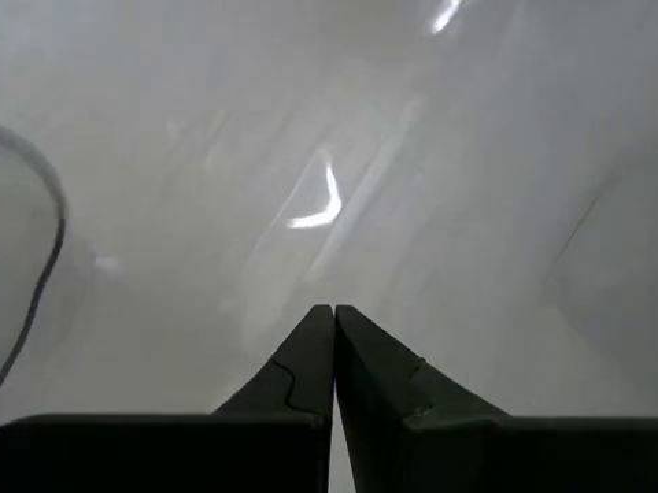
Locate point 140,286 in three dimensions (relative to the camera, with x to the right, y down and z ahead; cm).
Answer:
(-10.5, 2.3, 23.9)

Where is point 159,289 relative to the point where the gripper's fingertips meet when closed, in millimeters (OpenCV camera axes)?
(-97, 4, 132)

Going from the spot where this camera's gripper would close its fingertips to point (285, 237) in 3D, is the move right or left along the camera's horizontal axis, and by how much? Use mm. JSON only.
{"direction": "left", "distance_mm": 28}

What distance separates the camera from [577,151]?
1.128 feet

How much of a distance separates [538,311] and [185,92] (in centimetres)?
27.1

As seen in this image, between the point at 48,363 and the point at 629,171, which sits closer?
the point at 48,363

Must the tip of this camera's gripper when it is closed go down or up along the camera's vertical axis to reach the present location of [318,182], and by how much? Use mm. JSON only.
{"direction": "up", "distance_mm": 60}

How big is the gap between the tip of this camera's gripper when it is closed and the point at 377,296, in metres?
0.17

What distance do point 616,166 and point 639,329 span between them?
0.12m

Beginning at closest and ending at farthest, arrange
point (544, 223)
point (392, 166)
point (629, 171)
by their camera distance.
point (392, 166) → point (544, 223) → point (629, 171)

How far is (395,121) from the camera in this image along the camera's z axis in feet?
0.99

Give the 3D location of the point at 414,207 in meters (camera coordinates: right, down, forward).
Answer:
(0.056, -0.026, 0.297)

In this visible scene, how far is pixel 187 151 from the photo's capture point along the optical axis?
0.26 meters

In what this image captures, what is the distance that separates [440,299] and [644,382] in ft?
0.55

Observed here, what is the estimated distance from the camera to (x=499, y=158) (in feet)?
1.06

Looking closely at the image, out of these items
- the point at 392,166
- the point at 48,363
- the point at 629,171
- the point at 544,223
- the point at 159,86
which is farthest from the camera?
the point at 629,171

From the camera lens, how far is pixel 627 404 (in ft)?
1.05

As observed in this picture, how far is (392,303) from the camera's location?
282mm

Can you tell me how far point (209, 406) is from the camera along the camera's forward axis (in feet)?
0.79

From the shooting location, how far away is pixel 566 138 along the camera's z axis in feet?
1.12

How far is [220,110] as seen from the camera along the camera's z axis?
26.8 centimetres

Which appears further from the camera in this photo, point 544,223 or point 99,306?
point 544,223

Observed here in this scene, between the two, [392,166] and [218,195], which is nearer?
[218,195]

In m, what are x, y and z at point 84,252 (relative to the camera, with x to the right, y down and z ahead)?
(-0.134, 0.003, 0.233)

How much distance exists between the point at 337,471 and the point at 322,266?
0.12m

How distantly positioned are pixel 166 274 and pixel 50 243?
0.06 meters
